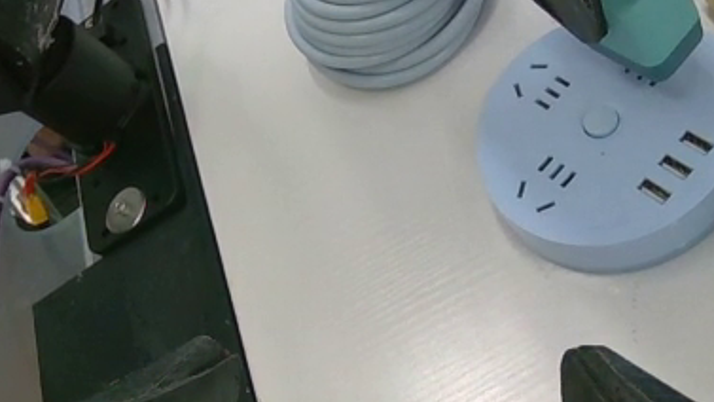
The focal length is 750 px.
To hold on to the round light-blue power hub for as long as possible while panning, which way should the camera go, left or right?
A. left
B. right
B. right
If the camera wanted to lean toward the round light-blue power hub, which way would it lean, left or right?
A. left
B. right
B. right
